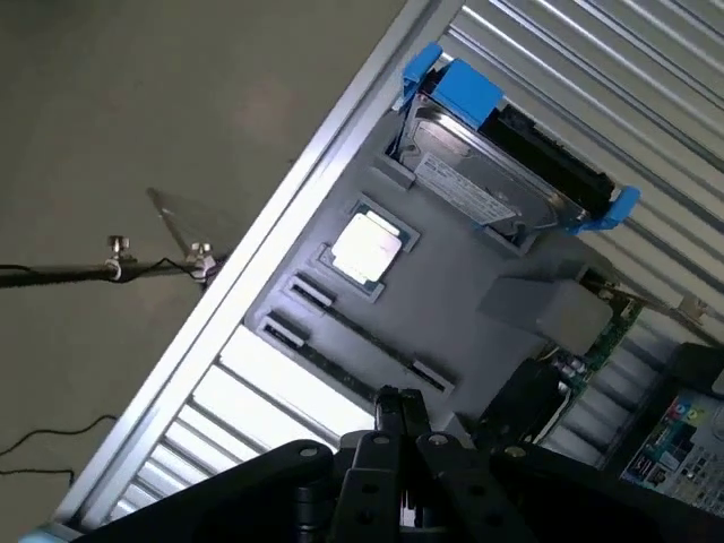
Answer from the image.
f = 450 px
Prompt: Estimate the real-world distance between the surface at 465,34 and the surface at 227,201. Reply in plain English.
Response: Between the surface at 465,34 and the surface at 227,201, the distance is 0.941 meters.

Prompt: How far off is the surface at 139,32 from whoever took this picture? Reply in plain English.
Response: The surface at 139,32 has a depth from the camera of 1.185 meters.

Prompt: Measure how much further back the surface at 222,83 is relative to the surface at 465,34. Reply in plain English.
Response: The additional distance from the camera to the surface at 222,83, beyond the surface at 465,34, is 0.836 meters.

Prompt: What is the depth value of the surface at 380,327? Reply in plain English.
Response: The depth of the surface at 380,327 is 0.345 meters.

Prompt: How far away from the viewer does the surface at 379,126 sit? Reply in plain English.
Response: The surface at 379,126 sits 0.345 meters from the camera.

